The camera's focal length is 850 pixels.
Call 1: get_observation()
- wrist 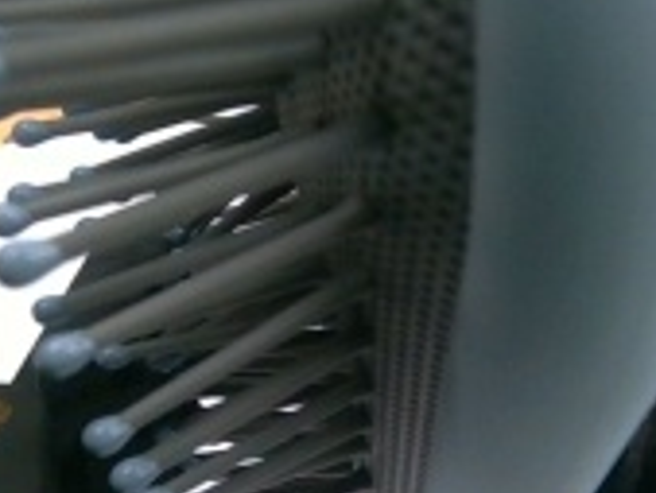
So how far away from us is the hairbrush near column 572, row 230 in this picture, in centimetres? Close to 4.9 cm.
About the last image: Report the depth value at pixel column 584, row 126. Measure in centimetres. That's 4.6 cm.
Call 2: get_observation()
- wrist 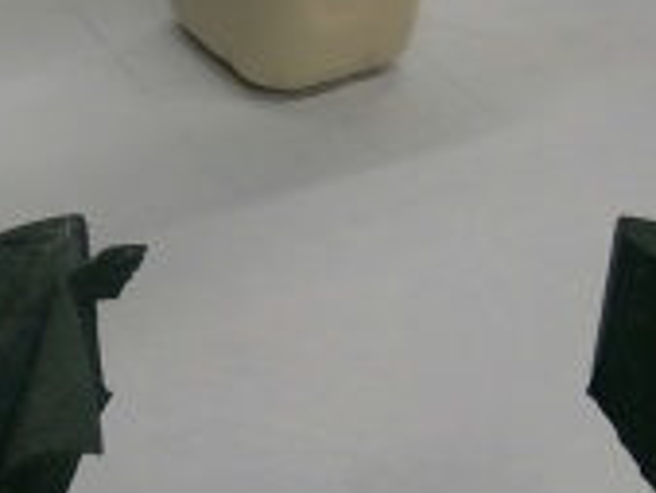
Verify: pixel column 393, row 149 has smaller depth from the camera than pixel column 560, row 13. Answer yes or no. yes
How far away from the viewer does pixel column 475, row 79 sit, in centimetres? 36.6 cm, roughly.
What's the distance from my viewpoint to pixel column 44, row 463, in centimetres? I'd estimate 9.1 cm.
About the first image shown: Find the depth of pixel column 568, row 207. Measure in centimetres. It's about 4.9 cm away.
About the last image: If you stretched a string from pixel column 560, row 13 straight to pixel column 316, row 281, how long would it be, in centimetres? ~24.0 cm
